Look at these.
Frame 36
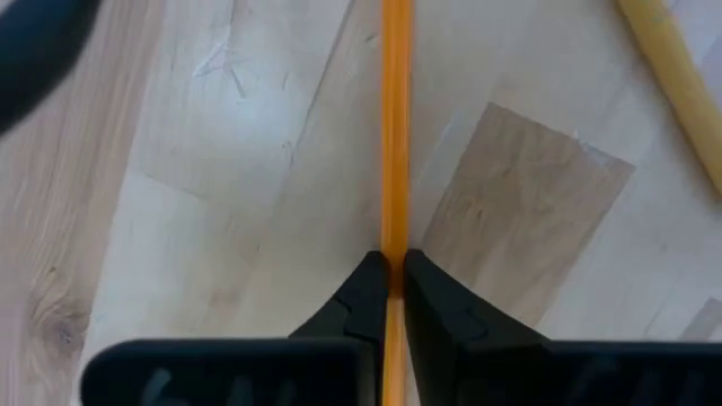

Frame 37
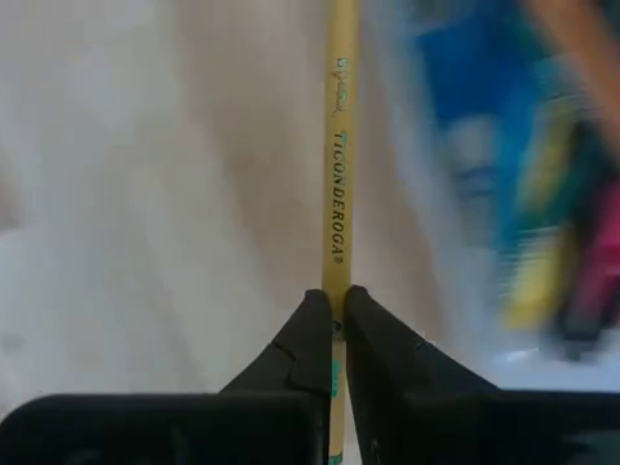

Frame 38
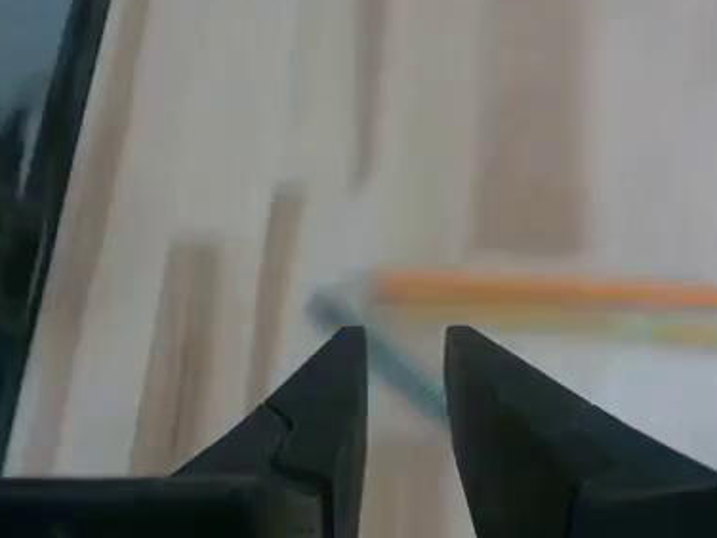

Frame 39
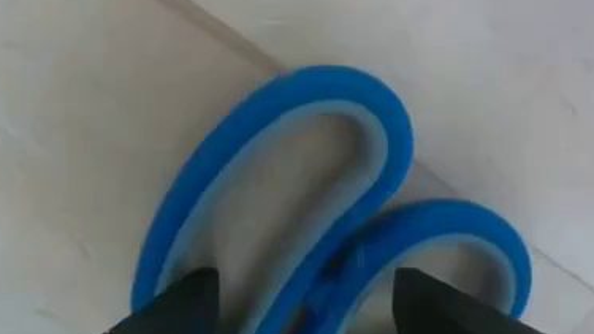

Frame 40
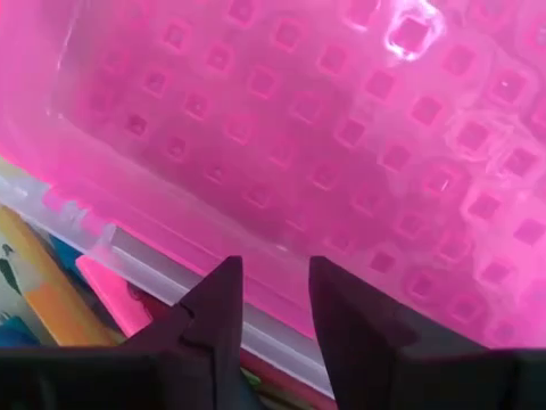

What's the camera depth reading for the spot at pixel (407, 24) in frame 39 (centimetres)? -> 9.6 centimeters.
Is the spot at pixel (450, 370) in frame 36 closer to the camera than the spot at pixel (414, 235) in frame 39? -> Yes.
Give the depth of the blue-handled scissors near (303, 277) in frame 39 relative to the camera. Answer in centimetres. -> 10.4 centimeters.
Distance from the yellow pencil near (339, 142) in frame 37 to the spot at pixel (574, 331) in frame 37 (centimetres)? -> 13.7 centimeters.
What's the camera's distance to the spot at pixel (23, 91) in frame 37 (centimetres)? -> 16.3 centimeters.
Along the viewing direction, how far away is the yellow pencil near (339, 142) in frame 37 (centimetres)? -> 10.1 centimeters.
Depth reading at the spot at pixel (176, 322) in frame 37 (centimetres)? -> 18.3 centimeters.
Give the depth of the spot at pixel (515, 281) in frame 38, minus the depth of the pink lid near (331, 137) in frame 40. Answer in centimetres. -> 12.9 centimeters.
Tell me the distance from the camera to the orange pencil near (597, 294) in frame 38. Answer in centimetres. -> 25.0 centimeters.
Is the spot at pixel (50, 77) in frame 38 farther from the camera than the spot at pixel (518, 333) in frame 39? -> Yes.
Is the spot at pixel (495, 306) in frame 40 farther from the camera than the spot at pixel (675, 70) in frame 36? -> Yes.
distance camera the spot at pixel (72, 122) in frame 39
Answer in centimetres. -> 9.3 centimeters.
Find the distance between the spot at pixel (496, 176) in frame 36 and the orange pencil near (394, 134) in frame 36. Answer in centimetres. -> 2.8 centimeters.
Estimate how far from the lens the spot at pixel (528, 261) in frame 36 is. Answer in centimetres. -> 10.0 centimeters.
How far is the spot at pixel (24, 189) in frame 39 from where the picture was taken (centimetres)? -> 9.6 centimeters.
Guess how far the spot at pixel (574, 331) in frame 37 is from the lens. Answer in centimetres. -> 17.2 centimeters.
